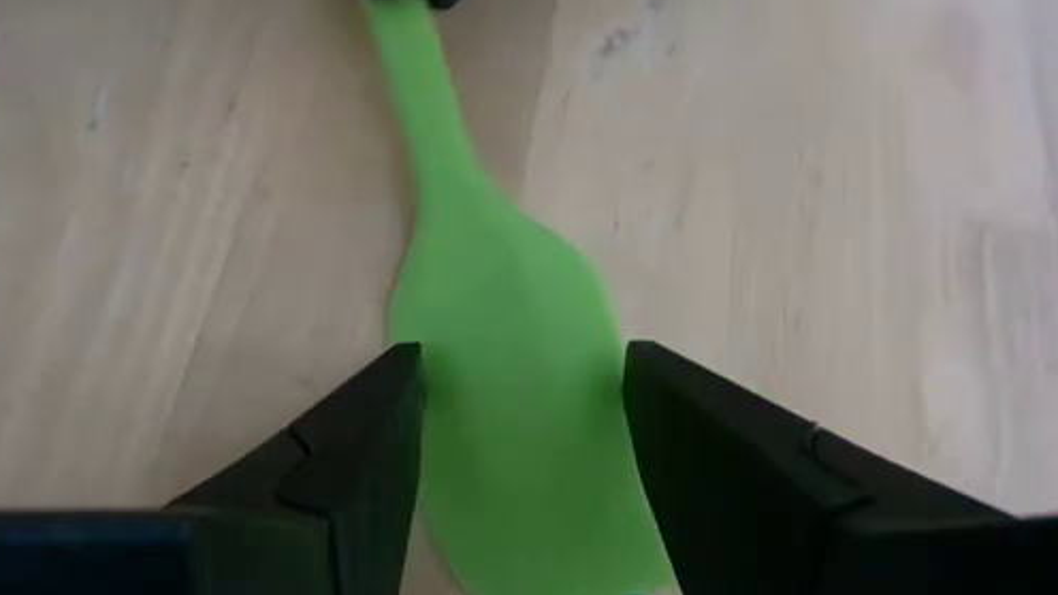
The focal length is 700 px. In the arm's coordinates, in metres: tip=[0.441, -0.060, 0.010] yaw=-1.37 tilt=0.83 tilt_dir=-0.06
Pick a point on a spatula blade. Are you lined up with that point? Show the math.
Spatula blade: at (502, 376)
Spot straight below the gripper: (505, 382)
Error right in the image ~ -0.001 m
Error up in the image ~ 0.001 m
Image right, in the arm's axes = (cos(yaw), sin(yaw)) = (cos(-1.37), sin(-1.37)) = (0.199, -0.980)
Image up, in the arm's axes = (-sin(yaw), cos(yaw)) = (0.980, 0.199)
Move = error right * image right + error up * image up = -0.001 * (0.199, -0.980) + 0.001 * (0.980, 0.199) = (0.001, 0.001) m
Target = tip + move = (0.441, -0.060) + (0.001, 0.001) = (0.442, -0.059) m
Length of the move = sqrt(0.001**2 + 0.001**2) = 0.001 m
Lined up (within 0.02 m)? 0.001 < 0.02, so yes
